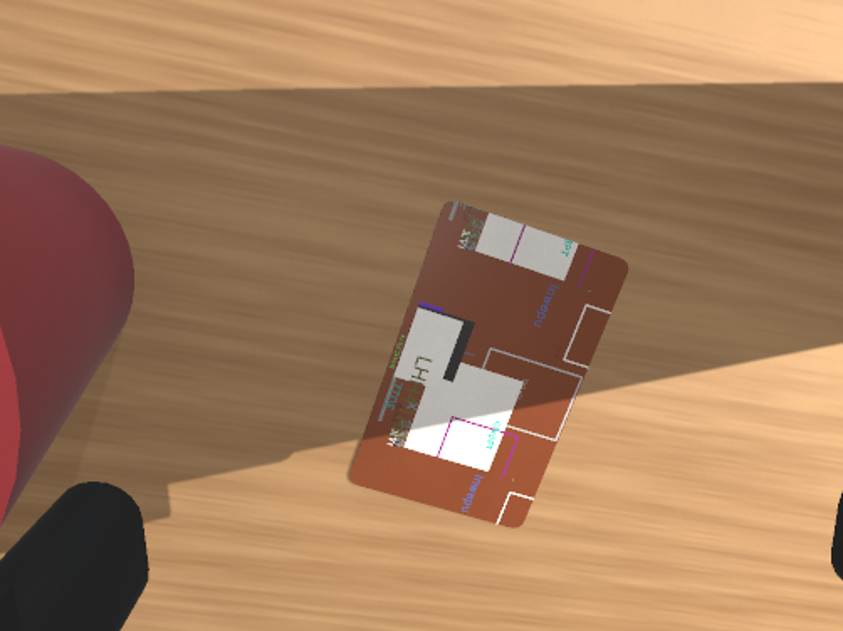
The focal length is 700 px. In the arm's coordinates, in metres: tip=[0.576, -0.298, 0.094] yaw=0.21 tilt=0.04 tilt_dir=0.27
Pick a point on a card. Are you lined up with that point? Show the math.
Card: at (486, 366)
Where the gripper would land: (446, 357)
Offset right in the picture: about 0.011 m
Offset up in the picture: about -0.002 m
Picture right, in the arm's axes = (cos(yaw), sin(yaw)) = (cos(0.21), sin(0.21)) = (0.978, 0.208)
Picture up, in the arm's axes = (-sin(yaw), cos(yaw)) = (-0.208, 0.978)
Move = offset right * picture right + offset up * picture up = 0.011 * (0.978, 0.208) + (-0.002) * (-0.208, 0.978) = (0.011, 0.000) m
Goal = tip + move = (0.576, -0.298) + (0.011, 0.000) = (0.587, -0.298) m
Length of the move = sqrt(0.011^2 + 0.000^2) = 0.011 m
Lined up (within 0.02 m)? 0.011 < 0.02, so yes
